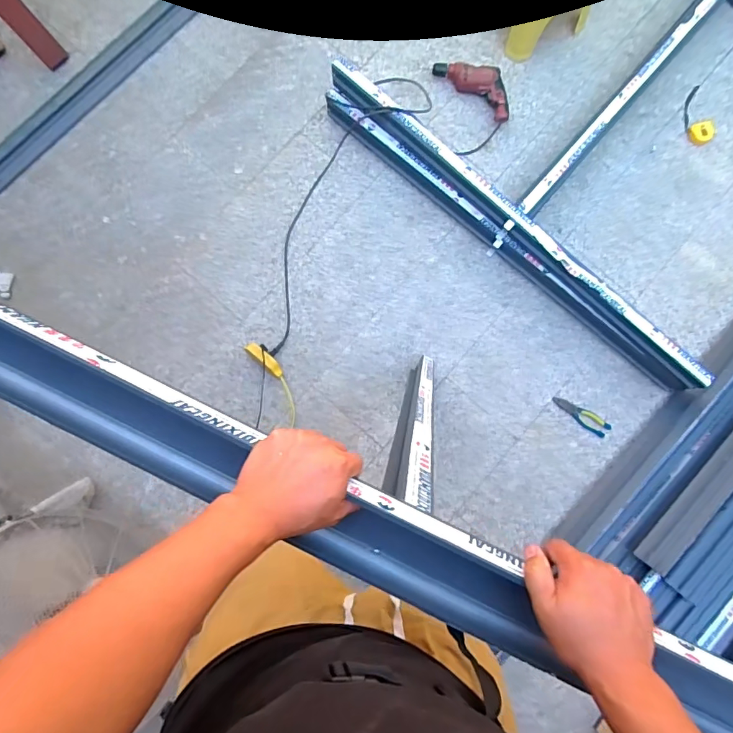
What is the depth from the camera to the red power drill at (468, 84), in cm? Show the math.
Edges: (434, 64), (508, 120)
Physical span across the view: about 31.1 cm
Span in the image = sqrt((508 - 434)^2 + (120 - 64)^2) = 93 px
Focal length: about 460 px
Distance from the camera = focal length * physical span / span in the image = 460 * 31.1 / 93 = 153.8 cm
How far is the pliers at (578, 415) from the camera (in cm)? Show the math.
Edges: (552, 398), (608, 431)
Physical span across the view: about 20.6 cm
Span in the image = sqrt((608 - 552)^2 + (431 - 398)^2) = 65 px
Distance from the camera = focal length * physical span / span in the image = 460 * 20.6 / 65 = 145.8 cm
